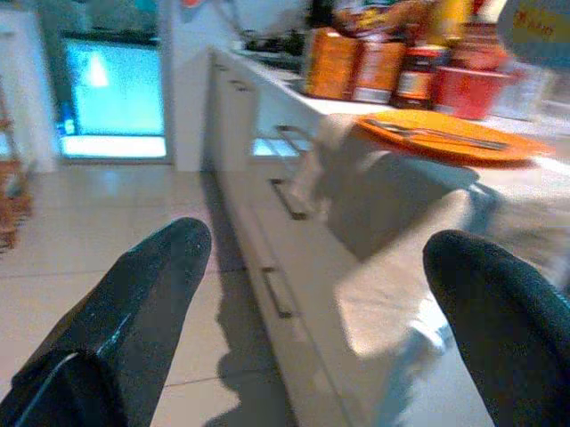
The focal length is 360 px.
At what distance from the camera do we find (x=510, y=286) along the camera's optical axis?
7.0 centimetres

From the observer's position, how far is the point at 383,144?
40.8 centimetres

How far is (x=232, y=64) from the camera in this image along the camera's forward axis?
3.967 feet

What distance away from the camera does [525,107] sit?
2.301ft

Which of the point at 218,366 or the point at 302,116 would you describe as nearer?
the point at 302,116

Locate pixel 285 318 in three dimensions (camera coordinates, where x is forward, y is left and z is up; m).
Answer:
(0.804, 0.008, -0.229)

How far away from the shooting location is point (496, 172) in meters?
0.363

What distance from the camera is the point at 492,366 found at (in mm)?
75

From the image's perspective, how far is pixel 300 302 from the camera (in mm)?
705

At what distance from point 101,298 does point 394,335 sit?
0.257 m

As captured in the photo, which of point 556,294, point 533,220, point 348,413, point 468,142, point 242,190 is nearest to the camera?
point 556,294

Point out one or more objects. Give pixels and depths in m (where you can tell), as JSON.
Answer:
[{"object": "red tub", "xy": [468, 89]}, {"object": "draped cloth", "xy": [392, 191], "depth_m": 0.372}, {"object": "counter", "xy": [533, 181], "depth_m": 0.353}, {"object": "orange plate", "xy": [445, 138], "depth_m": 0.435}]

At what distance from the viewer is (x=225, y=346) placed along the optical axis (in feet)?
3.299

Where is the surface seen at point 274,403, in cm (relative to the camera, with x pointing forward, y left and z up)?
(88.1, 3.5, -46.0)

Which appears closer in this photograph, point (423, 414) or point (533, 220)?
point (533, 220)

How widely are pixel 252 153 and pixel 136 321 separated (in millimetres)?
972

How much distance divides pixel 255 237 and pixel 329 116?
0.562m

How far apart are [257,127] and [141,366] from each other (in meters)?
0.917
